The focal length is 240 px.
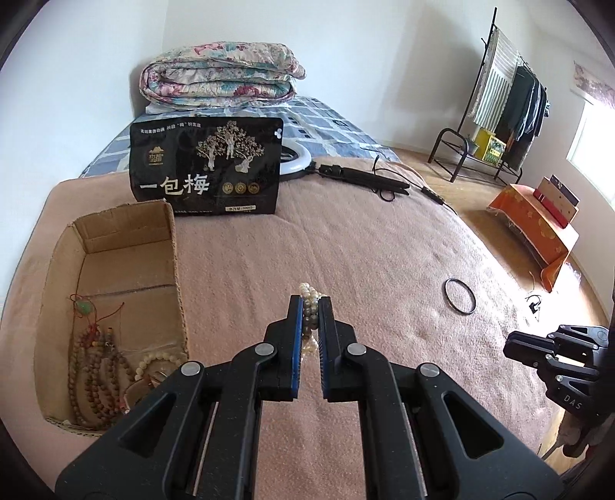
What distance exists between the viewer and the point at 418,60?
1.304 metres

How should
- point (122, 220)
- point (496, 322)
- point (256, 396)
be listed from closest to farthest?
point (256, 396), point (122, 220), point (496, 322)

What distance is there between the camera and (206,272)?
271mm

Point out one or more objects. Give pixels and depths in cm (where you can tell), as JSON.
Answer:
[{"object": "folded quilt", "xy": [219, 77], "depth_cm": 77.4}, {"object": "black snack bag", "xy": [207, 169], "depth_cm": 30.9}, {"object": "green pendant", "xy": [82, 306]}, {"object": "clothes rack", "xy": [499, 108]}, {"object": "box", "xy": [127, 245], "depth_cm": 25.9}, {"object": "white pearl necklace", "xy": [310, 307]}]

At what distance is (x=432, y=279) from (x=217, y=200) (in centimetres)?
34.9

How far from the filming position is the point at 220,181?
32.1 centimetres

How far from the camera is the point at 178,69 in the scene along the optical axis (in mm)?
665

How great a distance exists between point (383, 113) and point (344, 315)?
6.032 ft

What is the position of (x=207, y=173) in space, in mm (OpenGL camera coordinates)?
(-146, 100, -311)

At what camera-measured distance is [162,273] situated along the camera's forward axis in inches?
9.78

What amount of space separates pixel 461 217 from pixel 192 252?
1.438 meters

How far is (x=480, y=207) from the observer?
4.600 feet

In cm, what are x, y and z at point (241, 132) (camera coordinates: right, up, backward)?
(-9.3, 15.3, -29.5)

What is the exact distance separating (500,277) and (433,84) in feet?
6.290

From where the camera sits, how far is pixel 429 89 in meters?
1.508

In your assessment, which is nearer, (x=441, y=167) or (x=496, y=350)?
(x=496, y=350)

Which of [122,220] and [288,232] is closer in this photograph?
[122,220]

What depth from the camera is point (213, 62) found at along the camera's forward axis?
2.313ft
